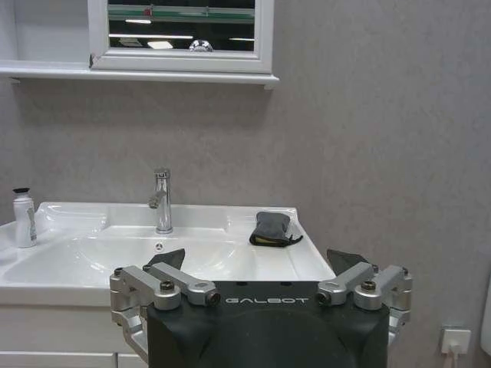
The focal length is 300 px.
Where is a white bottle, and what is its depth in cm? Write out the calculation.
Pixel: (24, 218)
Edges: (22, 187), (26, 247)
Apparent size = √((26 - 22)² + (247 - 187)²) = 60 px
True size ≈ 14.8 cm
Depth = focal length · true size / apparent size = 300 · 14.8 / 60 = 74.0 cm
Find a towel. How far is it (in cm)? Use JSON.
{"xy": [271, 228], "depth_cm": 81.1}
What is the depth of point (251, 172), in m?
0.941
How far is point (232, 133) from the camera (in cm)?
92.0
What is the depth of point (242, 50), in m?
0.812
